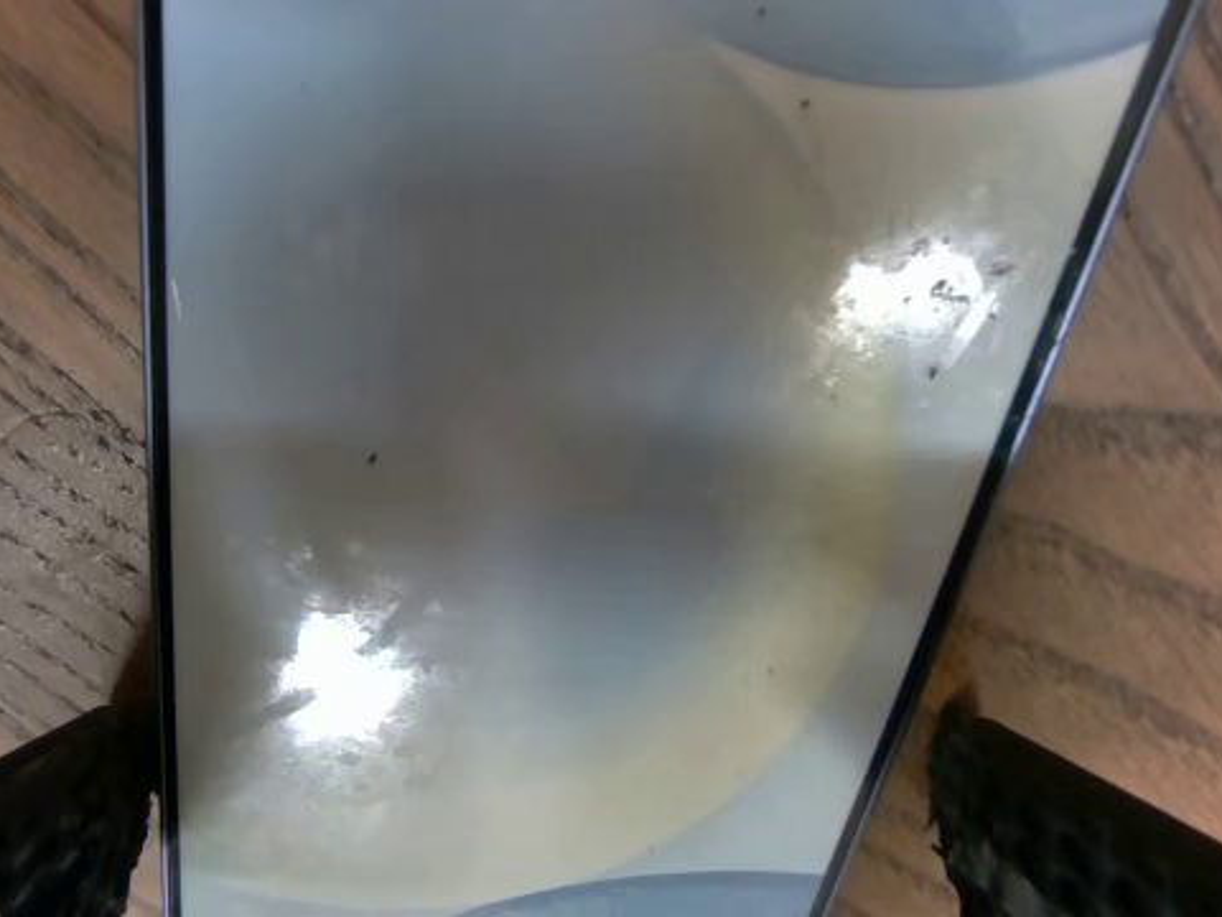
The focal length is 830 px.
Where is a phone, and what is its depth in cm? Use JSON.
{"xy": [614, 266], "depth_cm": 7.2}
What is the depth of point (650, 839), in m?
0.095
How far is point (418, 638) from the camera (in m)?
0.085
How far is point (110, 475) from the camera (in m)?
0.086
